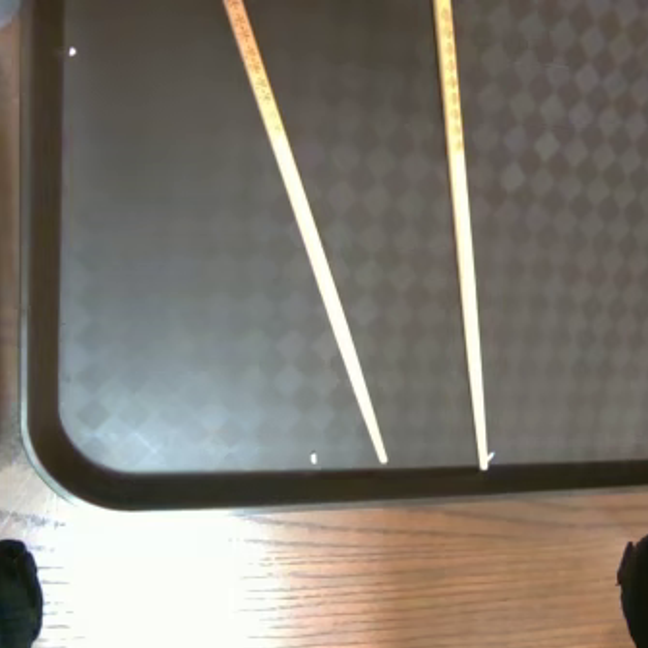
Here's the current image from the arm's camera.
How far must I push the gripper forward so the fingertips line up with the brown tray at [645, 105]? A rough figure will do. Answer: approximately 28 cm
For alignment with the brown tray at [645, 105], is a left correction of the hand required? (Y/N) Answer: N
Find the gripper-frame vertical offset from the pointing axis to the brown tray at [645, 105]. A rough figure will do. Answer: up: 4 cm
